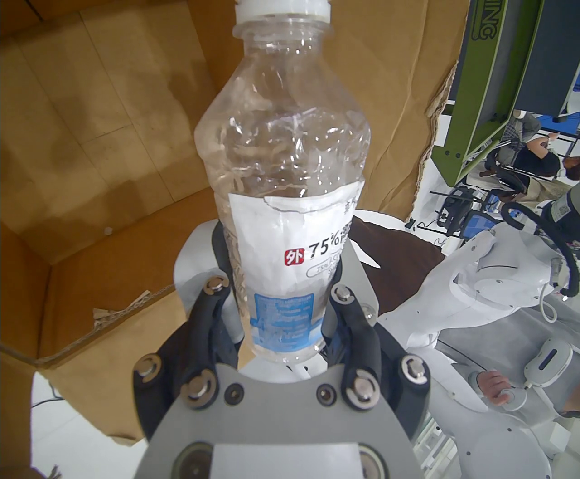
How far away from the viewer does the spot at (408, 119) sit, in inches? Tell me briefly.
The depth of the spot at (408, 119) is 6.5 inches.
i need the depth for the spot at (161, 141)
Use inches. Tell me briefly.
The depth at the spot at (161, 141) is 10.8 inches.
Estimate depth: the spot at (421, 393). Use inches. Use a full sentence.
From where the picture was taken, the spot at (421, 393) is about 2.4 inches away.
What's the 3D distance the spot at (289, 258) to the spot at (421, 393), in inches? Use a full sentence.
Going straight from the spot at (289, 258) to the spot at (421, 393) covers 2.3 inches.
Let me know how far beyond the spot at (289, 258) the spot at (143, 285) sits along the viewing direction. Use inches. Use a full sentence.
The spot at (143, 285) sits deeper in the scene than the spot at (289, 258), by 5.2 inches.
